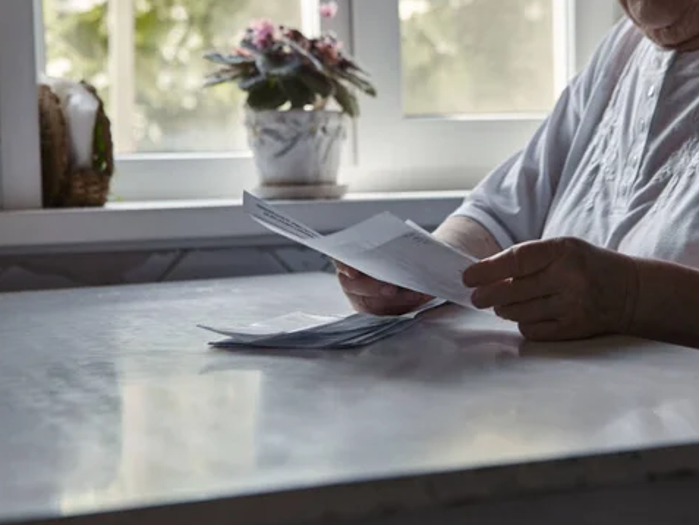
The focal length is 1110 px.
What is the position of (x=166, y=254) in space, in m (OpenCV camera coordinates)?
(-0.29, -0.01, 1.79)

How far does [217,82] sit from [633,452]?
1.35 m

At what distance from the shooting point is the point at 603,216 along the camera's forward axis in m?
1.42

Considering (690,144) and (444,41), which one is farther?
(444,41)

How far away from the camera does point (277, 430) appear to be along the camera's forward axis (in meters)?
0.69

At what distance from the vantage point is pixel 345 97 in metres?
1.86

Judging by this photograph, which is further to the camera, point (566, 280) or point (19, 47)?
point (19, 47)

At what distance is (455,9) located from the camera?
7.16 feet

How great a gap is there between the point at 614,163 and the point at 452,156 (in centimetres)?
72

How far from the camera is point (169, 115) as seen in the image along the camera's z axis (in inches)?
80.6

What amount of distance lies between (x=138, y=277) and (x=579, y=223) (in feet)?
2.37

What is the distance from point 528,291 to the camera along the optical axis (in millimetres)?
1029

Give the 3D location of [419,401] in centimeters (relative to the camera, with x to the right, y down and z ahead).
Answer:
(5, 10, 77)

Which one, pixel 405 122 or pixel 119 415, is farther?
pixel 405 122

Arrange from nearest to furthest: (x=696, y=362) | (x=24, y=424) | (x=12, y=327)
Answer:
(x=24, y=424) < (x=696, y=362) < (x=12, y=327)

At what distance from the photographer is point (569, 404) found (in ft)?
2.43

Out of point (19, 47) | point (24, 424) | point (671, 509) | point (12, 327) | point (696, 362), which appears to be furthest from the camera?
point (19, 47)

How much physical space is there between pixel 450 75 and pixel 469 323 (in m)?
1.11

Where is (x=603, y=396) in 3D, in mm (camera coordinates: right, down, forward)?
(175, 92, 760)

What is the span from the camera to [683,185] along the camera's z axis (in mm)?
1303

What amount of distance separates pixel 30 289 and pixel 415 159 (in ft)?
2.53

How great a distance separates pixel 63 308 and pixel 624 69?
32.6 inches

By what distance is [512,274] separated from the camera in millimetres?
1039
